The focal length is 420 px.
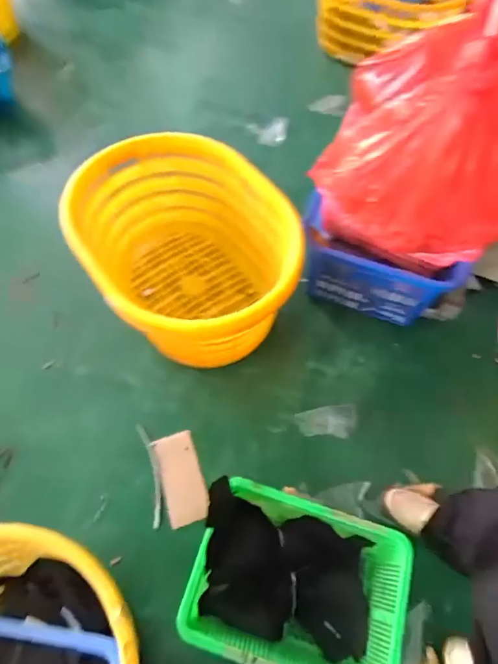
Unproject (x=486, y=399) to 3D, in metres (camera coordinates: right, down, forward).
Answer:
(0.665, 0.190, 1.177)

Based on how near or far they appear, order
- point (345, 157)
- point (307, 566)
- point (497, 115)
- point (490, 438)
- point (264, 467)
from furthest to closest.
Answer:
point (490, 438)
point (264, 467)
point (307, 566)
point (345, 157)
point (497, 115)

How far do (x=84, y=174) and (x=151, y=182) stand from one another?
0.604ft

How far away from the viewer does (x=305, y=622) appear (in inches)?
33.56

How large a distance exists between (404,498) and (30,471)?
909 mm

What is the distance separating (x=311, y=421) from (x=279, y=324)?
0.294 metres

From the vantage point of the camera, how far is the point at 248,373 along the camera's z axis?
1.161m

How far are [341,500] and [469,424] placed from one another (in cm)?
45.1

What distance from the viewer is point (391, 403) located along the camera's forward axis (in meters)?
1.206

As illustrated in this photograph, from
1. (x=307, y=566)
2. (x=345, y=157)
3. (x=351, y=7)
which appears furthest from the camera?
(x=351, y=7)

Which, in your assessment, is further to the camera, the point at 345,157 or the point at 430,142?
the point at 345,157

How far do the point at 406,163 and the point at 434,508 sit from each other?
731 mm

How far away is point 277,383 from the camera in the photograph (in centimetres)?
116.1

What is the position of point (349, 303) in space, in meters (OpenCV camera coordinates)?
(0.298, -0.085, 1.239)

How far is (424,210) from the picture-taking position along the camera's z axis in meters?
0.721

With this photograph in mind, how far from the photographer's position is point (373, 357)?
1218 mm

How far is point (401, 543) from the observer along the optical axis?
0.854 metres

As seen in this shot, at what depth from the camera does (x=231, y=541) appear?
2.818ft

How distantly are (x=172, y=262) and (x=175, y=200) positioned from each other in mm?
193

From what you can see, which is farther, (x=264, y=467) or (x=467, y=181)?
(x=264, y=467)

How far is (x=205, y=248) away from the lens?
1345 millimetres

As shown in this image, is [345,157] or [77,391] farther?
[77,391]

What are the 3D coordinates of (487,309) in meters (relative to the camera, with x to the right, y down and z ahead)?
(0.694, -0.065, 1.221)
